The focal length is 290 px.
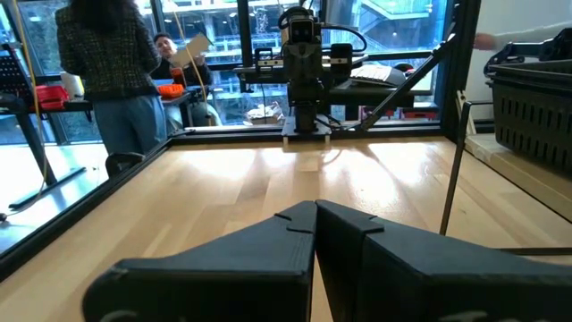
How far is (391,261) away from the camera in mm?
52

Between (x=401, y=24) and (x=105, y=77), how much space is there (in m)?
2.383

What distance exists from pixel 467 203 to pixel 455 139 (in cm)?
35.4

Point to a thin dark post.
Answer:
(457, 161)

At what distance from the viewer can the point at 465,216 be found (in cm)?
39.9

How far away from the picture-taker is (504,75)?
1.730 feet

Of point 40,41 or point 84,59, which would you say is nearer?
point 84,59

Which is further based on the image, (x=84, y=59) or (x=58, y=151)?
(x=58, y=151)

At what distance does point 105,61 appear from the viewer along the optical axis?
1.361m

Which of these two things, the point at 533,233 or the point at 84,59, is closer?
the point at 533,233

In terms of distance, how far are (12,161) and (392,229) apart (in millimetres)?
4019

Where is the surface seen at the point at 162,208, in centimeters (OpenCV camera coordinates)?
(-19.8, 7.1, 45.2)

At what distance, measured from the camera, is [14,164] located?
2841 millimetres

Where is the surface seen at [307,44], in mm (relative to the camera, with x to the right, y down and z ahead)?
(35, -210, 509)

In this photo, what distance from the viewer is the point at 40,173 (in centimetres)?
259.6

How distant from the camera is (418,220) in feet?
1.323

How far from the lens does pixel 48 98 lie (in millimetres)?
1876

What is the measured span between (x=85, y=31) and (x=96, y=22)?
0.070m
